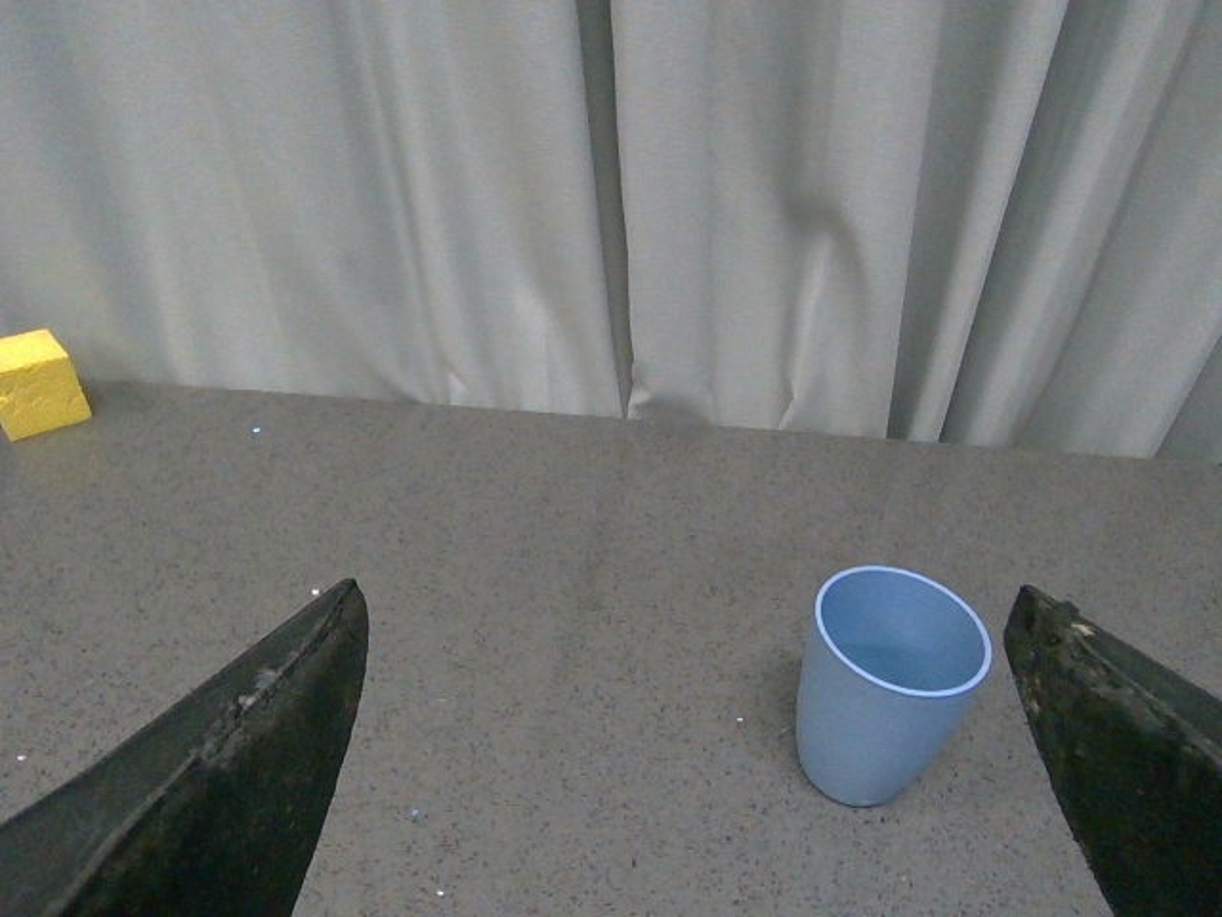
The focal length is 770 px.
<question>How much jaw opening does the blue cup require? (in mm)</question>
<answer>approx. 73mm</answer>
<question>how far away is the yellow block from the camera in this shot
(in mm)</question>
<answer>approx. 601mm</answer>
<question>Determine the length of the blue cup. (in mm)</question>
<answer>approx. 117mm</answer>
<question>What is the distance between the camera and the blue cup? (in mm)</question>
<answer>approx. 313mm</answer>
